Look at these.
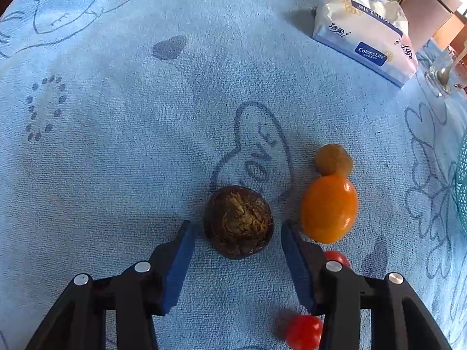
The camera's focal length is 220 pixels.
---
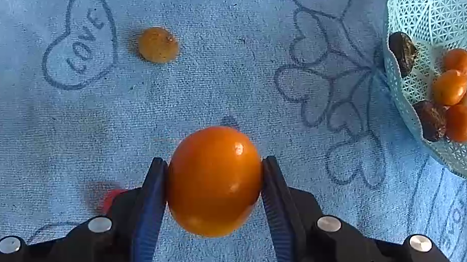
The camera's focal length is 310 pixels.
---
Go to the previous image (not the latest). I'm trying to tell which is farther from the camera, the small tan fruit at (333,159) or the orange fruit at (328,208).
the small tan fruit

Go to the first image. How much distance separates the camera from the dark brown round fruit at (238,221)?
around 4.3 inches

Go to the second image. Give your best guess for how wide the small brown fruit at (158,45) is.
around 1.2 inches

